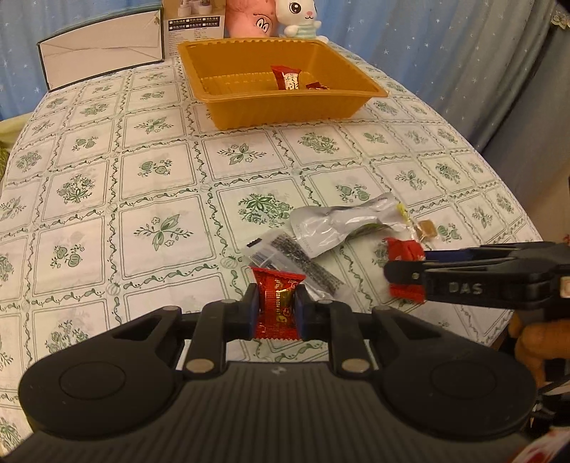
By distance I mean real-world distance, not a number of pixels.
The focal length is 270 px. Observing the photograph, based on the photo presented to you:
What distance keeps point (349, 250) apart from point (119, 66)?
55.2 cm

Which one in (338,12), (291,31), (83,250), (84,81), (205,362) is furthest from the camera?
(338,12)

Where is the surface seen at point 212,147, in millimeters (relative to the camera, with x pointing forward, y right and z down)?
(299, -78, -92)

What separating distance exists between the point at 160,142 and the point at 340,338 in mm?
305

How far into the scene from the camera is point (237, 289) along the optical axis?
0.20 m

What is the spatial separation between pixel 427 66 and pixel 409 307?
3.621ft

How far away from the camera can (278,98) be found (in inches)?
11.31

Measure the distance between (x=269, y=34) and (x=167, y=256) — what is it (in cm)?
56.0

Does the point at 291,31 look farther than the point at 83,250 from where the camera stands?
Yes

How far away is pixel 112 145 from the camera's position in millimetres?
280

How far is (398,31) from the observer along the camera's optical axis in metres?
0.70

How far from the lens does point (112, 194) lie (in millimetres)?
238

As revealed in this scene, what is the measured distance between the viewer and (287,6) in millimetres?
441

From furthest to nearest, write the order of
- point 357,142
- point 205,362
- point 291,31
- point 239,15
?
1. point 291,31
2. point 239,15
3. point 357,142
4. point 205,362

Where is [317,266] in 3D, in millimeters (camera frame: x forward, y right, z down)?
(205, 30, 32)

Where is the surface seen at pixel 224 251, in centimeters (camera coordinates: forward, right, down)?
(22.3, -4.6, 2.2)

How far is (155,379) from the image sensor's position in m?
0.05

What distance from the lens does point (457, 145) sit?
417 mm

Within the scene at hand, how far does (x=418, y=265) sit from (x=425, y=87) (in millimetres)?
1154

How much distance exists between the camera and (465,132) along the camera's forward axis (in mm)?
1012

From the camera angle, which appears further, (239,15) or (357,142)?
(239,15)

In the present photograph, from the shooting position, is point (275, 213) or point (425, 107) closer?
point (275, 213)

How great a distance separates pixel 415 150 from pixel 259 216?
11.13 inches
